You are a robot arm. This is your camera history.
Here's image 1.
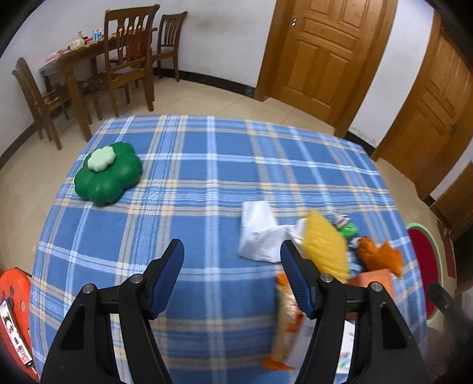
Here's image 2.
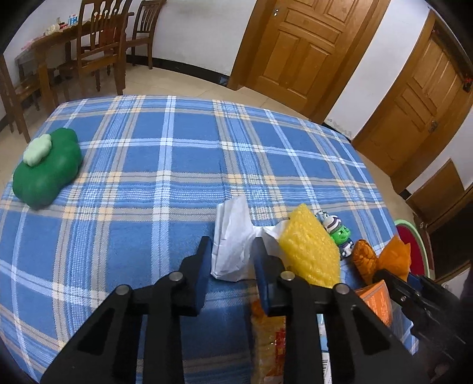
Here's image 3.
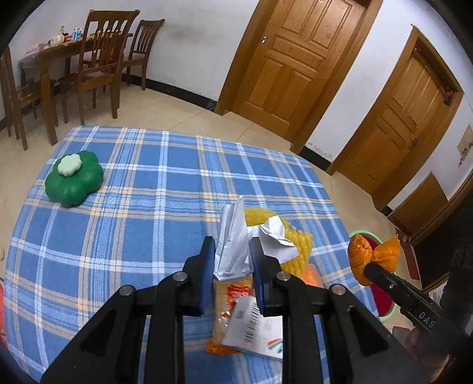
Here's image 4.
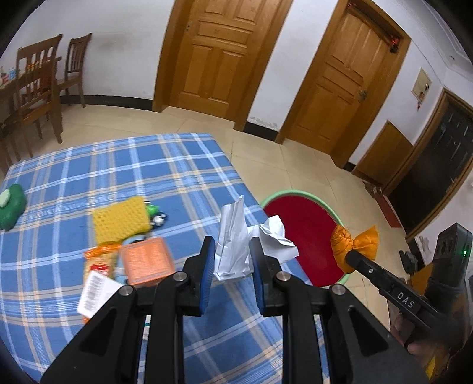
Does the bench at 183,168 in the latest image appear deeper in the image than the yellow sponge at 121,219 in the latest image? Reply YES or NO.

YES.

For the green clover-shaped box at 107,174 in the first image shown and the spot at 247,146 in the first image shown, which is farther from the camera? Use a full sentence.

Of the green clover-shaped box at 107,174 in the first image shown and the spot at 247,146 in the first image shown, the one with the larger depth is the spot at 247,146 in the first image shown.

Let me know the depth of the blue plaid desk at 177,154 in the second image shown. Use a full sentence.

The blue plaid desk at 177,154 in the second image shown appears at a camera distance of 172 mm.

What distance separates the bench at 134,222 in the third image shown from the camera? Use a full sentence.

The camera's distance to the bench at 134,222 in the third image shown comes out to 191 mm.

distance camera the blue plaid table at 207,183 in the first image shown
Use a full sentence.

From where the picture was taken, the blue plaid table at 207,183 in the first image shown is about 212 mm away.

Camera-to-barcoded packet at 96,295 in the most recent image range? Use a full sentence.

The depth of the barcoded packet at 96,295 in the most recent image is 113 mm.

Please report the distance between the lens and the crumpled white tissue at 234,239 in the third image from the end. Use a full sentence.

The crumpled white tissue at 234,239 in the third image from the end has a depth from the camera of 118 mm.

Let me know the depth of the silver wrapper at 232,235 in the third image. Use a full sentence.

Seen from the camera, the silver wrapper at 232,235 in the third image lies at a depth of 117 mm.

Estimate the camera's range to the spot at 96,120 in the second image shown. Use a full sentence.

The spot at 96,120 in the second image shown sits 170 mm from the camera.

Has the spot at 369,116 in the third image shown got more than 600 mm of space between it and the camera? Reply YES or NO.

YES.

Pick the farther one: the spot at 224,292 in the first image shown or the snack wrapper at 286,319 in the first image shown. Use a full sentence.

Checking the spot at 224,292 in the first image shown against the snack wrapper at 286,319 in the first image shown, the farther from the camera turns out to be the spot at 224,292 in the first image shown.

